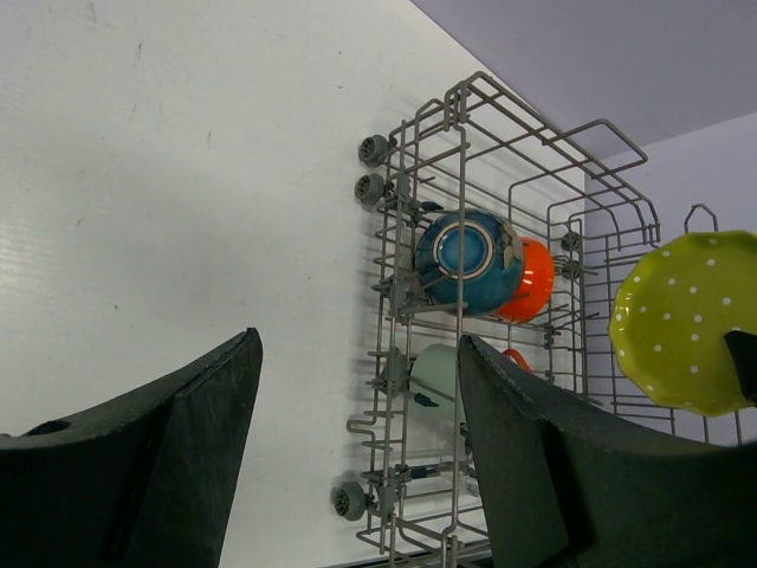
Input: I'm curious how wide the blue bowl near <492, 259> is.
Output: To grasp the blue bowl near <492, 259>, the gripper must open about 4.4 inches.
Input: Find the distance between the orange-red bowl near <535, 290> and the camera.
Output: The orange-red bowl near <535, 290> is at a depth of 21.4 inches.
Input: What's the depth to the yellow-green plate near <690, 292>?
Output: The yellow-green plate near <690, 292> has a depth from the camera of 19.4 inches.
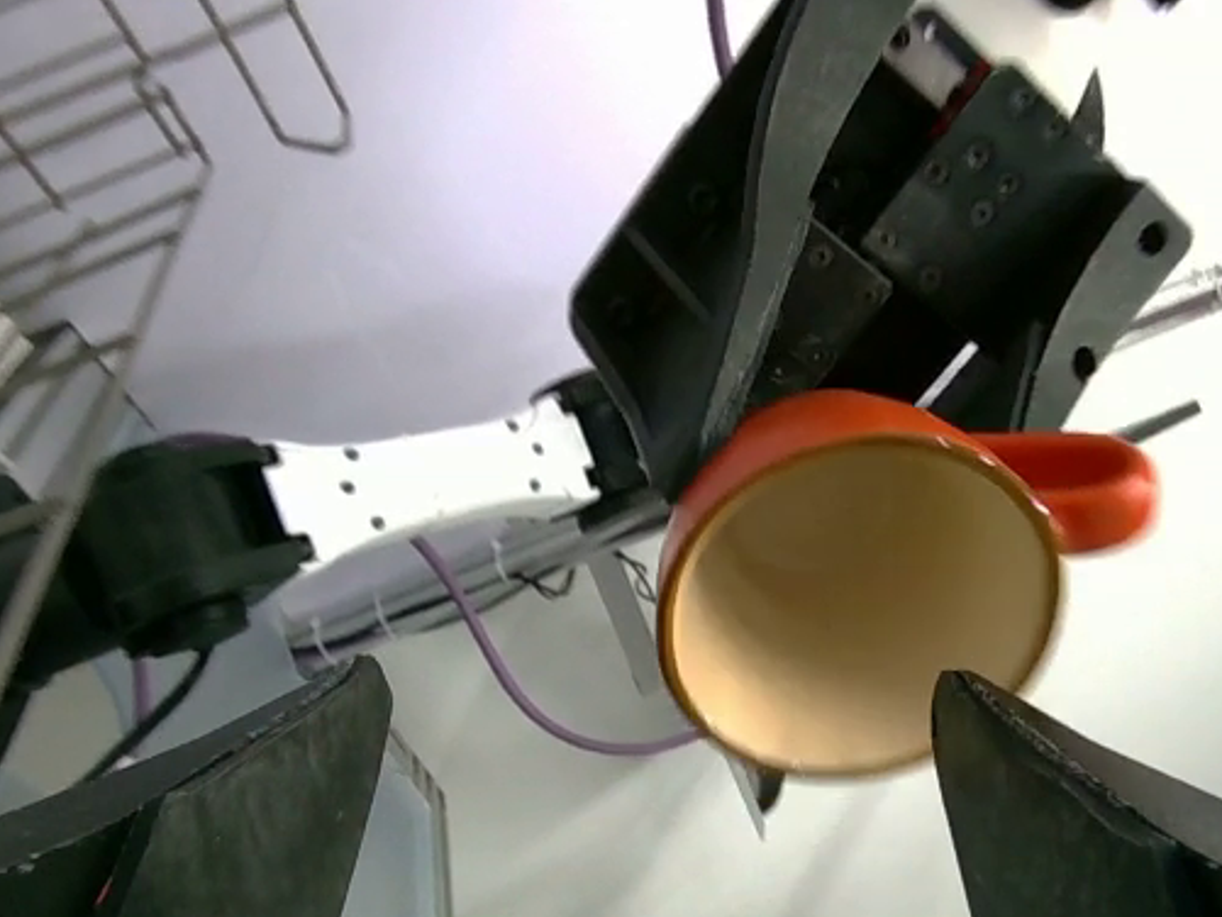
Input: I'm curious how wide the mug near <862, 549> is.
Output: To grasp the mug near <862, 549>, the gripper must open about 2.4 inches.
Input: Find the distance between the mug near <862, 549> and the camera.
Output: The mug near <862, 549> is at a depth of 6.5 inches.
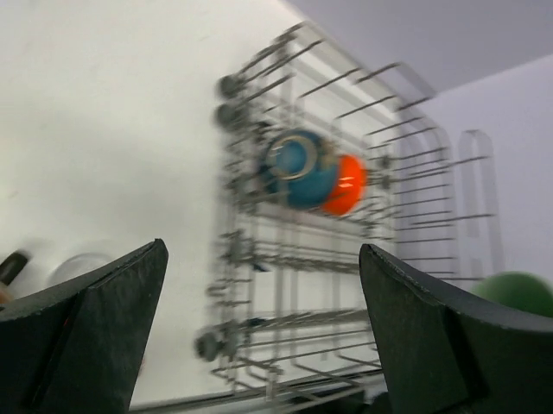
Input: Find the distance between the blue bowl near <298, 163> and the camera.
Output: The blue bowl near <298, 163> is at a depth of 17.7 inches.
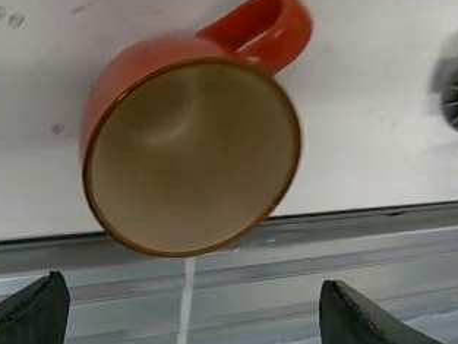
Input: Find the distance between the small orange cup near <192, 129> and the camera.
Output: The small orange cup near <192, 129> is at a depth of 8.0 inches.
